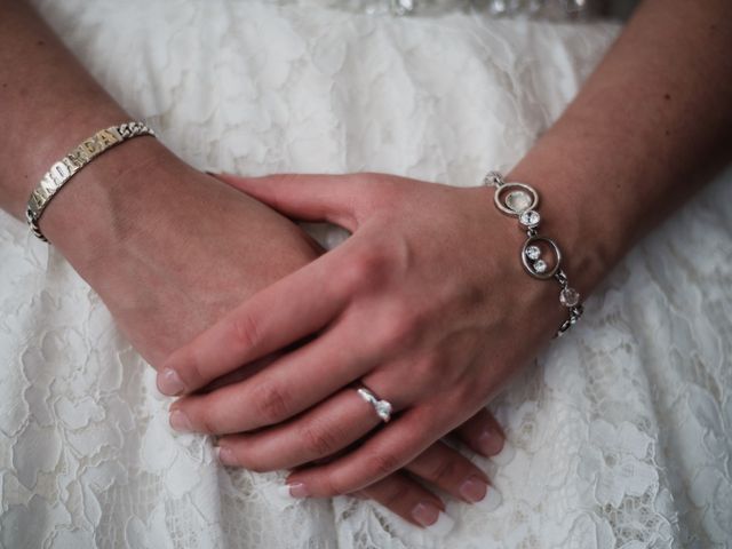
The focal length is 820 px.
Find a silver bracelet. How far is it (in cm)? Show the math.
Pixel: (535, 241)
Endpoints: (496, 172), (575, 321)
Span in the image = sqrt((575 - 496)^2 + (321 - 172)^2) = 169 px
True span ≈ 6.7 cm
Distance = focal length * true span / span in the image = 820 * 6.7 / 169 = 32.5 cm
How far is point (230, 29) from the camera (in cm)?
36.7
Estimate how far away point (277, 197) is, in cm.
33.2
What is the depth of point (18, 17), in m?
0.343
